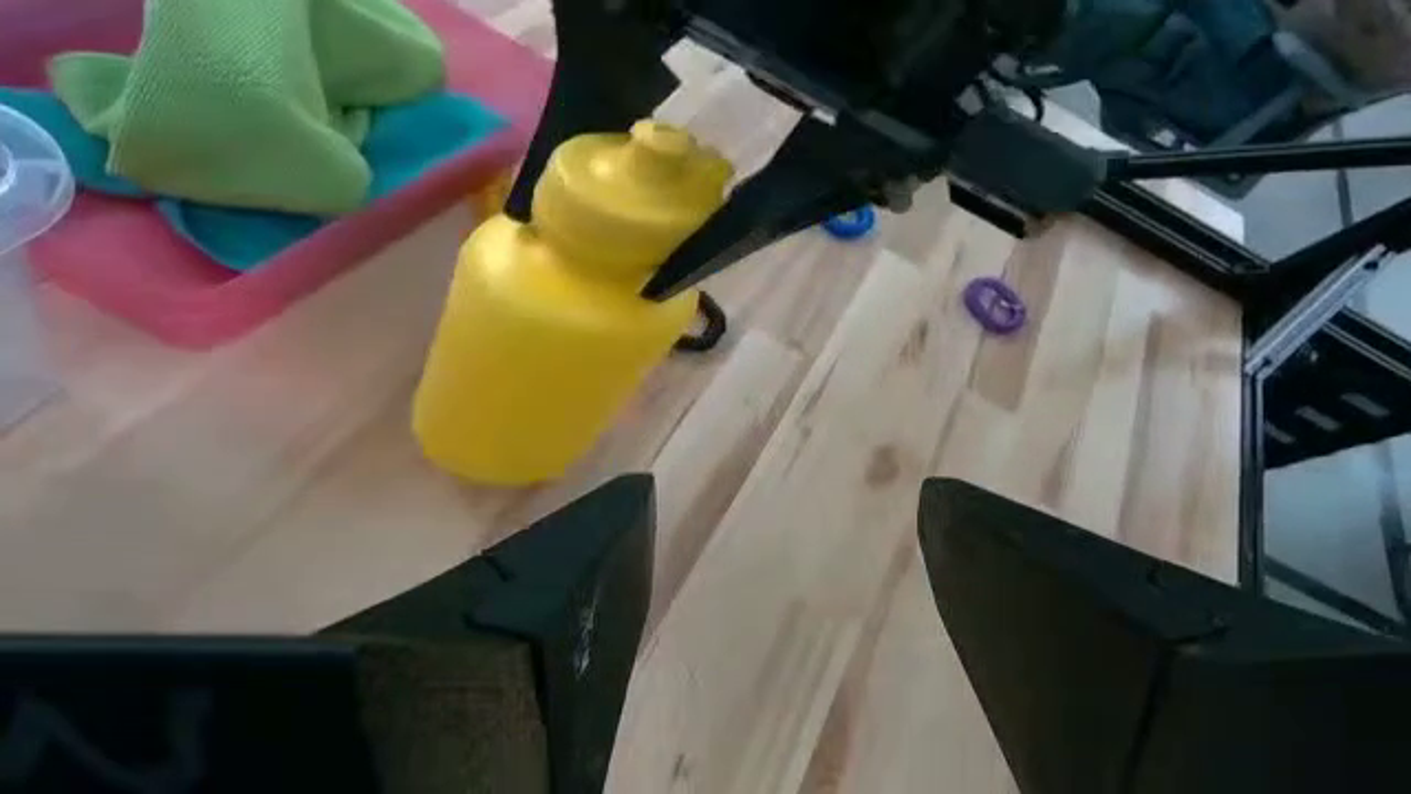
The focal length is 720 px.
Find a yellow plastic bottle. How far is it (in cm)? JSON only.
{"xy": [552, 342], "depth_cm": 25.1}
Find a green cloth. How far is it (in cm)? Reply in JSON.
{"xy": [228, 113], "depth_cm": 31.5}
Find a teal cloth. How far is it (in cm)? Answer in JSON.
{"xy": [428, 129], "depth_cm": 41.2}
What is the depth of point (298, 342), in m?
0.354
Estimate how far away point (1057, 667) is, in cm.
7.4
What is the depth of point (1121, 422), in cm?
49.5
